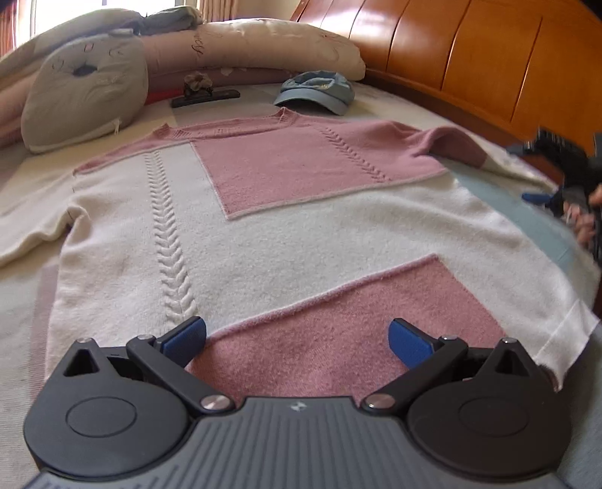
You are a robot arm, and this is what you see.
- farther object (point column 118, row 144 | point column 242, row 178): Point column 118, row 144
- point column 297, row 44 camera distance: 67.3 cm
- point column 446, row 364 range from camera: 7.3 cm
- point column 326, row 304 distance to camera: 17.0 cm
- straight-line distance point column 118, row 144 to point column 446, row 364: 48.2 cm
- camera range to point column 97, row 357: 7.0 cm
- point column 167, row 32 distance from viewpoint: 51.5 cm
